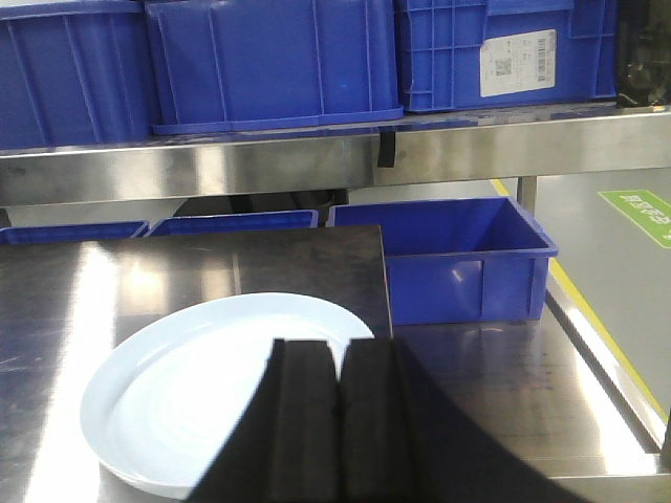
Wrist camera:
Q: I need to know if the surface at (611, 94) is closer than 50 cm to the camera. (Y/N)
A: N.
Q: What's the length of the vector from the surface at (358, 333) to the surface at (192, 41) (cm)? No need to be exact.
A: 51 cm.
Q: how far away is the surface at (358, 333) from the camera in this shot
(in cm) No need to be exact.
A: 37 cm.
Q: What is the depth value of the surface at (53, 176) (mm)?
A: 582 mm.
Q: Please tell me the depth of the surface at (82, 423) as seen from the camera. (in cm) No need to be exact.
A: 30 cm.
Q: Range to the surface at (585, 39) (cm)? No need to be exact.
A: 69 cm.
